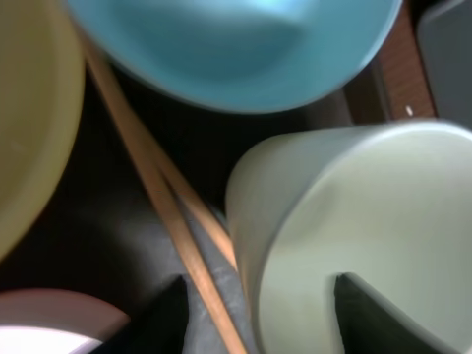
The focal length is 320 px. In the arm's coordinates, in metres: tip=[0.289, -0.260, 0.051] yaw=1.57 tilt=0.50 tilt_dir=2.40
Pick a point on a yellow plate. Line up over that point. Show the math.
Yellow plate: at (13, 65)
Going straight down, the gripper lands at: (214, 240)
Error right in the image: about -0.076 m
Error up in the image: about 0.072 m
Image right, in the arm's axes = (cos(yaw), sin(yaw)) = (cos(1.57), sin(1.57)) = (0.001, 1.000)
Image up, in the arm's axes = (-sin(yaw), cos(yaw)) = (-1.000, 0.001)
Move = error right * image right + error up * image up = -0.076 * (0.001, 1.000) + 0.072 * (-1.000, 0.001) = (-0.072, -0.076) m
Target = tip + move = (0.289, -0.260) + (-0.072, -0.076) = (0.217, -0.336) m
Length of the move = sqrt((-0.072)^2 + (-0.076)^2) = 0.105 m
Already lined up (within 0.02 m)? 0.105 >= 0.02, so no
